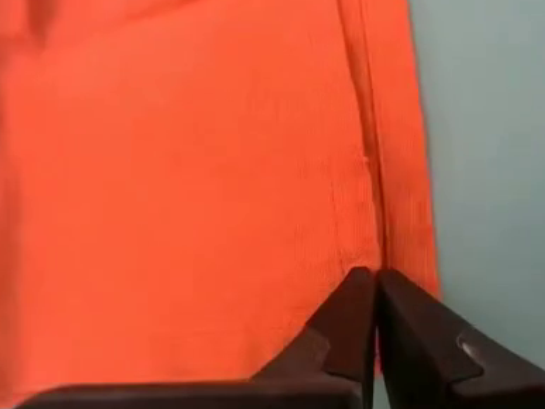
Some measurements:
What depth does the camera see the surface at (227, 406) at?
3.6 cm

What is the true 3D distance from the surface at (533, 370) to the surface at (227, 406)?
4.4 cm

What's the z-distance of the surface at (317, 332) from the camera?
7.2 cm

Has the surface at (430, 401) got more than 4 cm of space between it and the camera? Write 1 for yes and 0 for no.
1

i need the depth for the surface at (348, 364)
6.1 cm

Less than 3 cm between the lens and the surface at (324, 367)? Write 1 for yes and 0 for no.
0

